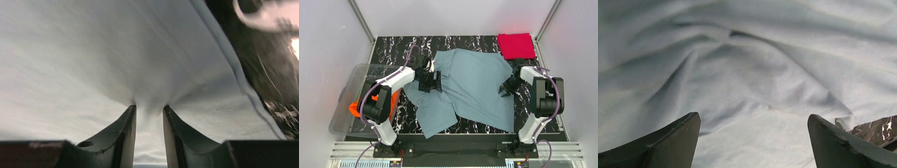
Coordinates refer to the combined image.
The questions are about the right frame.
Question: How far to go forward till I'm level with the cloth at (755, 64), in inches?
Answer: The cloth at (755, 64) is 2.2 inches ahead.

